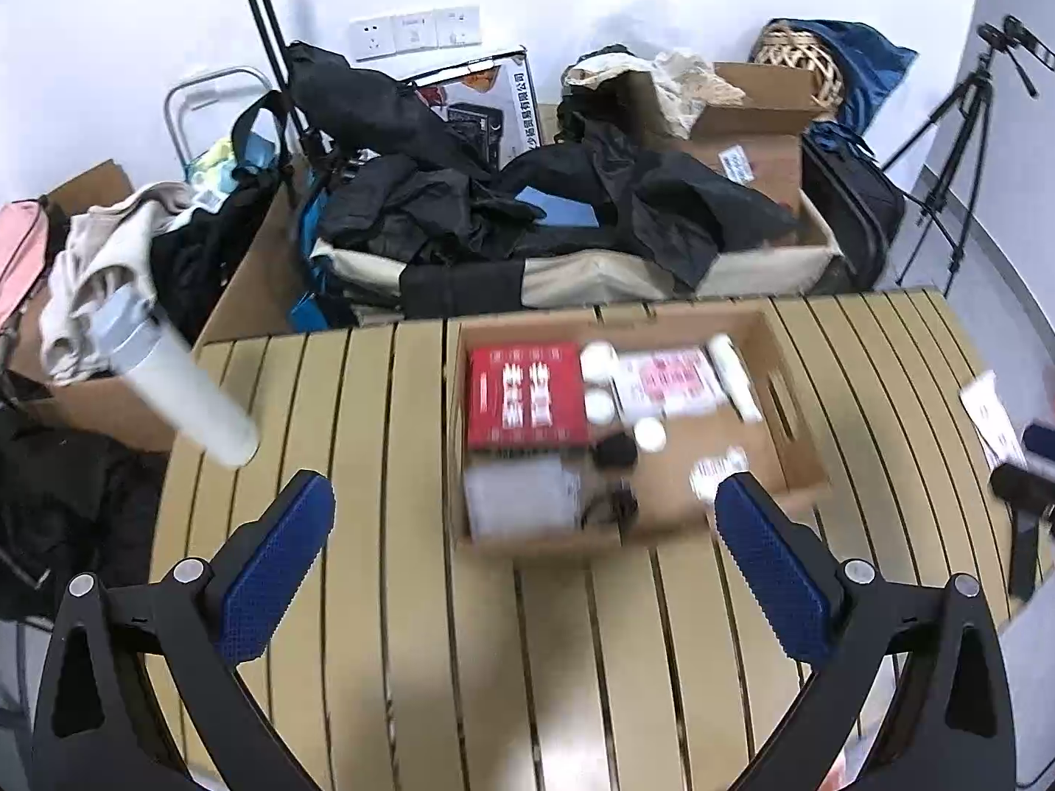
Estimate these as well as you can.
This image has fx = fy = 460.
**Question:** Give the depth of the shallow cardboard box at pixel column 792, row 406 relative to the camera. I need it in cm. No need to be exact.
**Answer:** 37 centimeters

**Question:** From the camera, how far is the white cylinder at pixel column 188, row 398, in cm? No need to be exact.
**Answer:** 32 centimeters

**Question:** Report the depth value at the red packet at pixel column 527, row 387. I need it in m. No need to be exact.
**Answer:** 0.42 meters

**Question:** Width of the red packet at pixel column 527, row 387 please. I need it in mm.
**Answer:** 106 millimeters

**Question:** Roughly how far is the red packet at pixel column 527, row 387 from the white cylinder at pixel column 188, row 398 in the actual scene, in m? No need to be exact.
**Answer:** 0.31 meters

